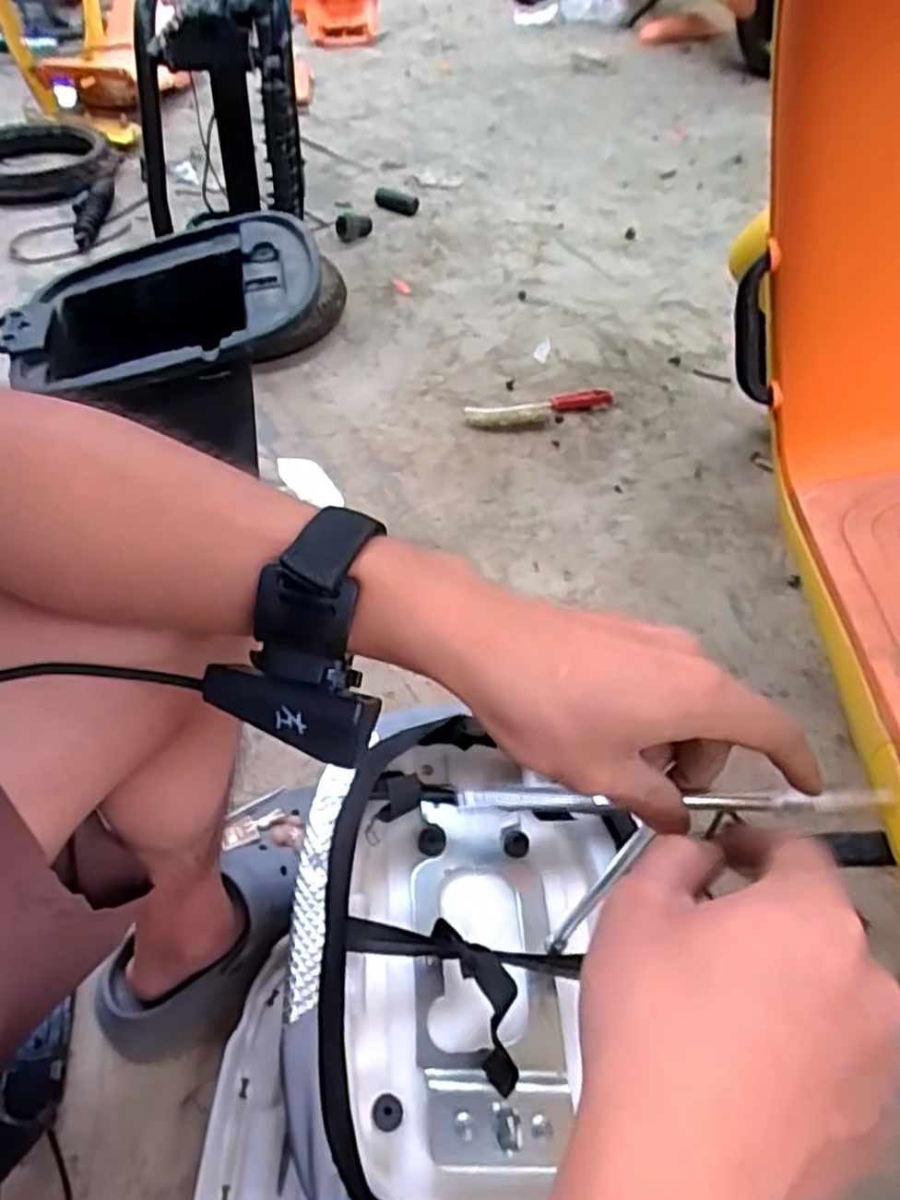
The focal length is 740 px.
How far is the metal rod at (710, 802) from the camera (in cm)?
30.9
